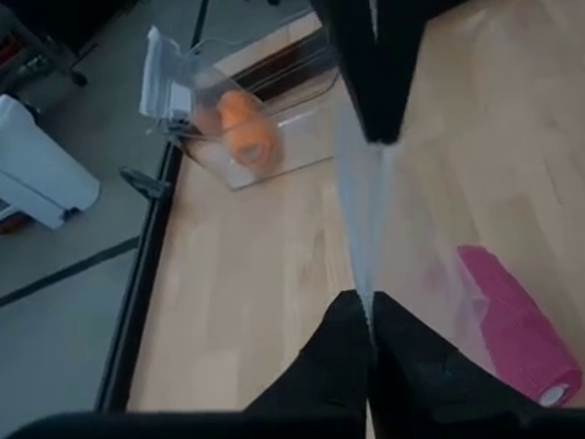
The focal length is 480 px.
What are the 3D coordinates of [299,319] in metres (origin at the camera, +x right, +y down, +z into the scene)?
(0.007, 0.083, 0.395)

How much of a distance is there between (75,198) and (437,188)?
8.146 feet

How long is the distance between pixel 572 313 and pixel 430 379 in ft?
0.890

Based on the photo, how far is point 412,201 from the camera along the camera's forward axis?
1.323 feet

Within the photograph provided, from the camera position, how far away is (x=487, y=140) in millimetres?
398

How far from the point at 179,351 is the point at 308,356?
0.405 metres

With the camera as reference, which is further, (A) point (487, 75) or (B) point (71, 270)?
(B) point (71, 270)

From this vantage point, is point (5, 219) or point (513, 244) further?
point (5, 219)

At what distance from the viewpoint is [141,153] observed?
261.4 cm

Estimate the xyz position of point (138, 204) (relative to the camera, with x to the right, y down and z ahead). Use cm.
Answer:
(-72.6, -6.8, 231.0)

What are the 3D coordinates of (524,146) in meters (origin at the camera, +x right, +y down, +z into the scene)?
(0.189, -0.060, 0.374)

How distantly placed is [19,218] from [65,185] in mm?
536

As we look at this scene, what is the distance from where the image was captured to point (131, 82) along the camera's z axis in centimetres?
329.5

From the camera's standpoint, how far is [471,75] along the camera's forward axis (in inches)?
17.97

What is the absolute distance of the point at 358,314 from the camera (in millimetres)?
88

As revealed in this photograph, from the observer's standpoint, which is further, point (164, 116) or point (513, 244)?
point (164, 116)

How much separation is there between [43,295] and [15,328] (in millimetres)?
178

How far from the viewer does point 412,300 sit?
348 mm

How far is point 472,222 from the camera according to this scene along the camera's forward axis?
35.9 cm

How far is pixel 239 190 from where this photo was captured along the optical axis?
54.9 cm

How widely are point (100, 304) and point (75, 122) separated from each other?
74.59 inches

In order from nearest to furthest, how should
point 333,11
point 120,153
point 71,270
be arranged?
point 333,11 < point 71,270 < point 120,153

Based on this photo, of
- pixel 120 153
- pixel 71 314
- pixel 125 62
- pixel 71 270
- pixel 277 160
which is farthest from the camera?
pixel 125 62
